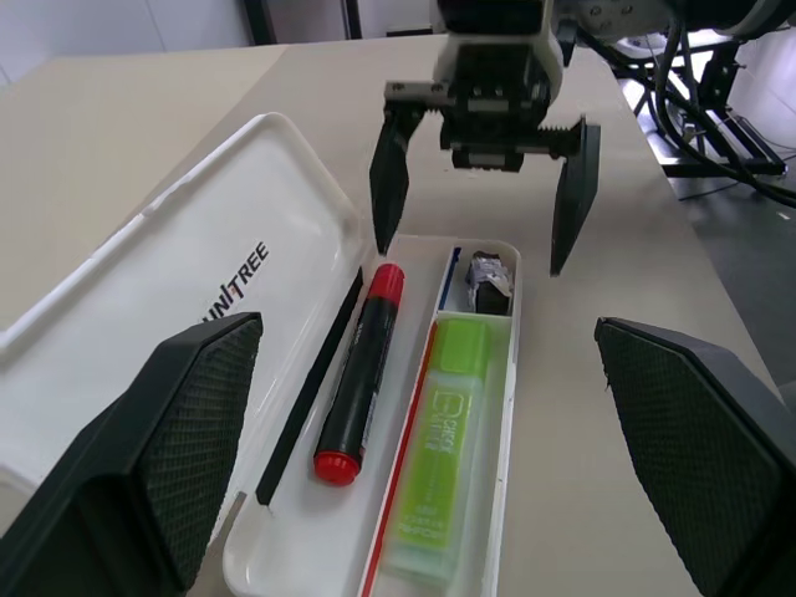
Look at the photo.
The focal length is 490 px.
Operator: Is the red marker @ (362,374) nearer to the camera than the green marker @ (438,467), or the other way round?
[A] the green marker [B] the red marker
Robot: A
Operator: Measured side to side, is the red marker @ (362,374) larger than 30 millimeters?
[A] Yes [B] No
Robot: B
